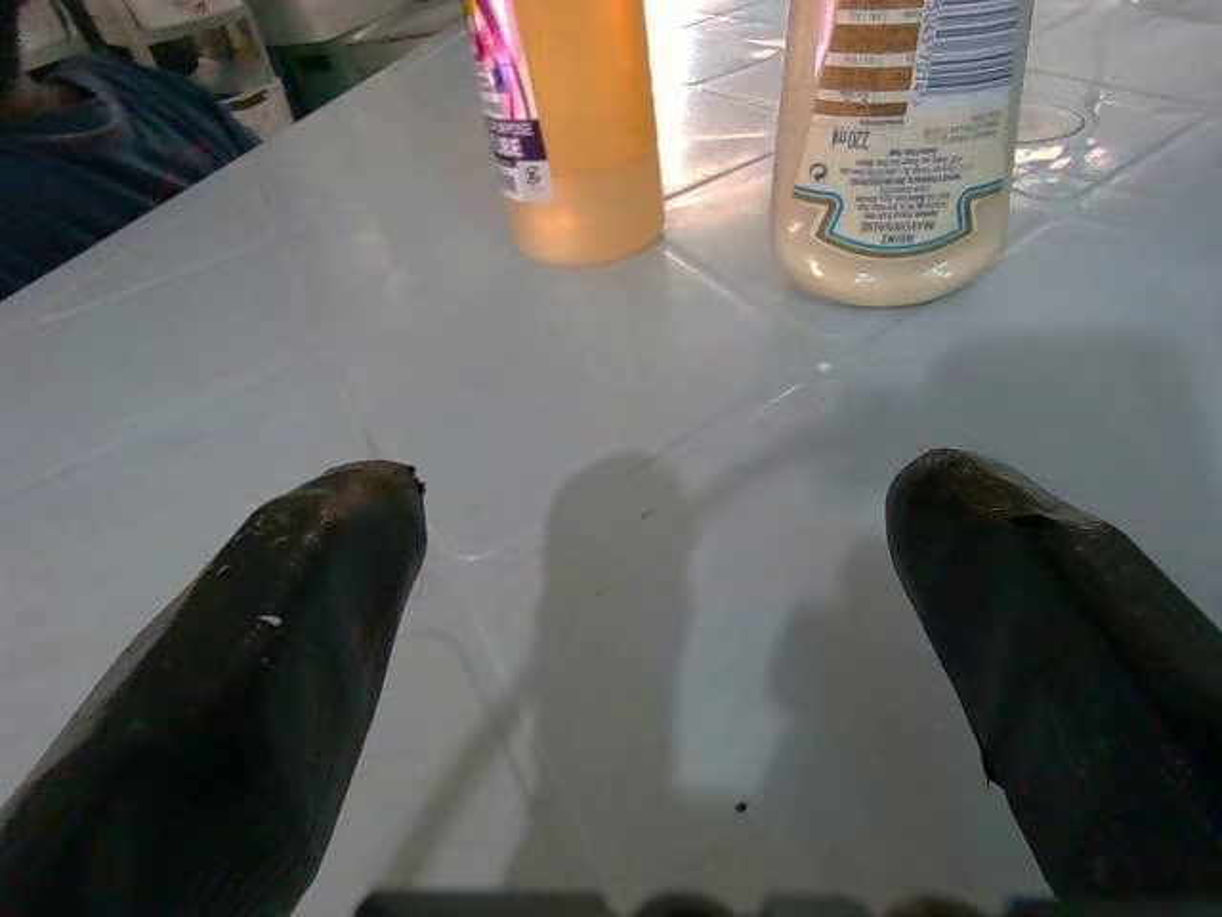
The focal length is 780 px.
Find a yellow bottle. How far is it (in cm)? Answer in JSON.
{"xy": [562, 65], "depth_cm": 20.9}
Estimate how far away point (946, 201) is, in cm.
18.3
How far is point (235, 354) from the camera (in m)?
0.24
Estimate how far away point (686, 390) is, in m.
0.19
